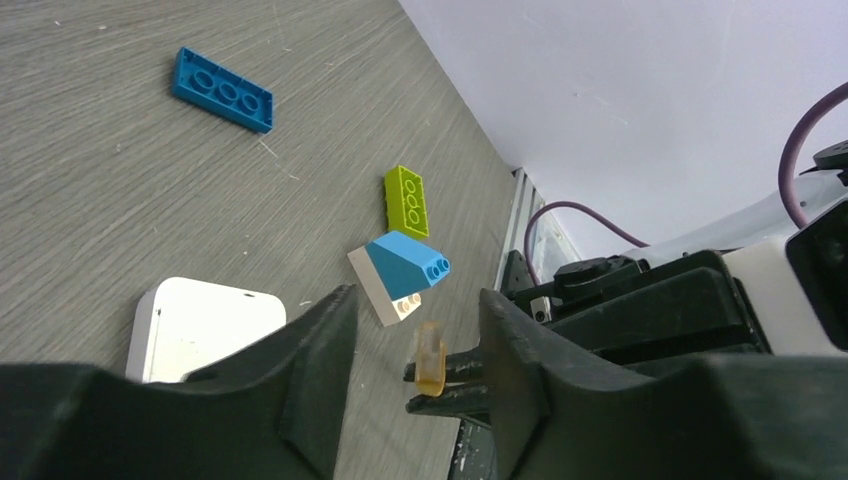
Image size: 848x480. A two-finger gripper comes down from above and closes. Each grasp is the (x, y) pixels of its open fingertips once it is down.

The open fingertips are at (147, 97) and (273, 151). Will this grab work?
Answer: No

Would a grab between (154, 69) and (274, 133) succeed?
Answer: Yes

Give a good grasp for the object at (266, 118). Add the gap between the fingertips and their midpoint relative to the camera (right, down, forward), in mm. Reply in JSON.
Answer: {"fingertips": [[151, 61], [278, 119]], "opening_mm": 87, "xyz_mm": [-136, -100, 289]}

